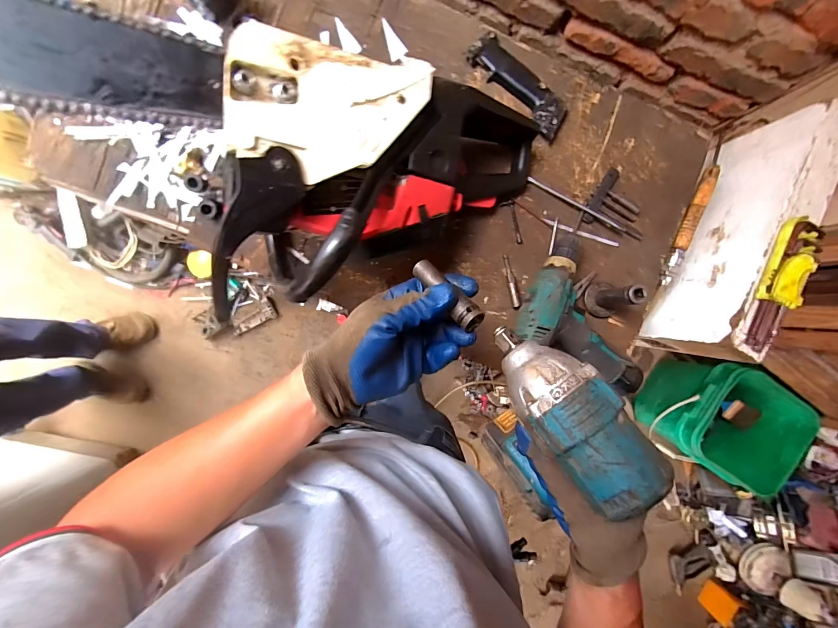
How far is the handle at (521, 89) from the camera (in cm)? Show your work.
Edge pixels: (476, 43), (560, 128)
Real span ~ 17.9 cm
Span in the image = sqrt((560 - 476)**2 + (128 - 43)**2) = 120 px
Focal length ~ 370 px
Distance = focal length * real span / span in the image = 370 * 17.9 / 120 = 55.2 cm
